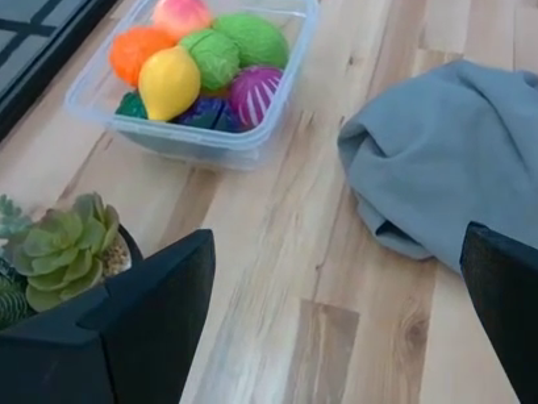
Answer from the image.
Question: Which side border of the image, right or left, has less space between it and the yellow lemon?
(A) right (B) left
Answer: (B) left

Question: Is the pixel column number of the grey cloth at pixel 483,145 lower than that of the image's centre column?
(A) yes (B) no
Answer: (B) no

